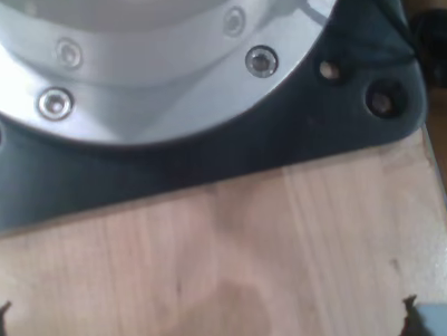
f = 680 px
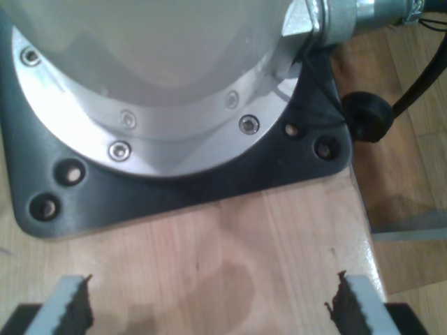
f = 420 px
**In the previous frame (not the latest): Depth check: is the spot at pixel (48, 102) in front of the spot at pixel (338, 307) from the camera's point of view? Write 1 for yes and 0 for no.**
1

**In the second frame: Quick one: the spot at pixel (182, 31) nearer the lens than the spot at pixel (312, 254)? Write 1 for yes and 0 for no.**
1

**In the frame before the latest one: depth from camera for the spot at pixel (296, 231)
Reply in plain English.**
I'd say 19.3 centimetres.

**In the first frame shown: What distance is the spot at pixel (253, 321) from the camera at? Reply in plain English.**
About 19.0 centimetres from the camera.

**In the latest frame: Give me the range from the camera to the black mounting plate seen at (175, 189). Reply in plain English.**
The camera is 16.8 centimetres from the black mounting plate seen at (175, 189).

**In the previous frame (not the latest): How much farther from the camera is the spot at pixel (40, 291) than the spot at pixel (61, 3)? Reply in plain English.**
About 9.4 centimetres further away.

